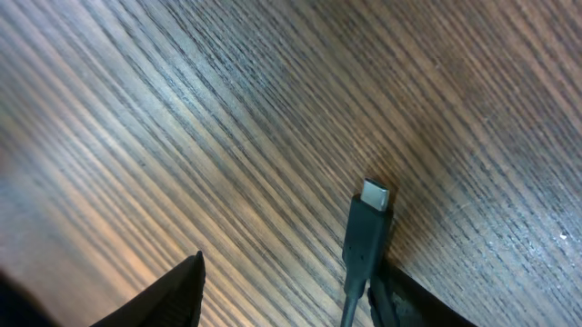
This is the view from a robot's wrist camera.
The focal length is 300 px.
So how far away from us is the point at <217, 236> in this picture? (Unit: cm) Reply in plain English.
Its depth is about 11.4 centimeters.
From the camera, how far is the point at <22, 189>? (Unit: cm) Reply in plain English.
Roughly 14.7 centimeters.
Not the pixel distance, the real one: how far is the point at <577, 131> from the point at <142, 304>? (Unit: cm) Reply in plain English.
Looks like 10.2 centimeters.
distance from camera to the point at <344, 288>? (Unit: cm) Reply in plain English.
Somewhere near 10.2 centimeters.
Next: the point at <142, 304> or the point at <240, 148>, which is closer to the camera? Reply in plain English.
It's the point at <142, 304>.
